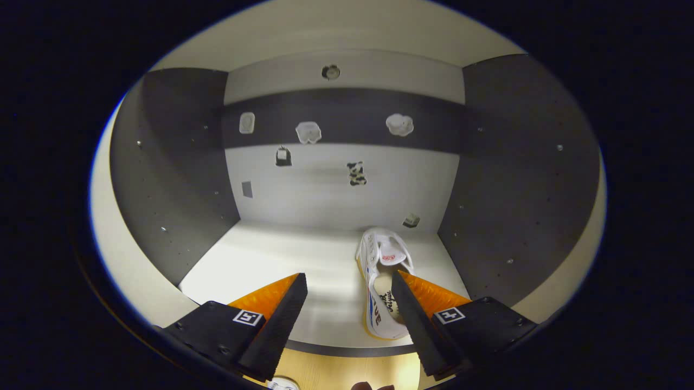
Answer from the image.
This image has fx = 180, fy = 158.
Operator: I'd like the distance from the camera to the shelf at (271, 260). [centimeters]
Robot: Around 27.9 cm
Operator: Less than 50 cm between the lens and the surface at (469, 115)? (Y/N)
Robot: Y
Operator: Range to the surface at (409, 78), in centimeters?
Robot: Around 22.9 cm
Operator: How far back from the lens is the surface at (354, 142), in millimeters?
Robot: Around 298 mm
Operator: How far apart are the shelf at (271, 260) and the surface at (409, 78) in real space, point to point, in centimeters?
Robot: Around 45.5 cm
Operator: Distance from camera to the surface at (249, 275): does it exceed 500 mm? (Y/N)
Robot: N
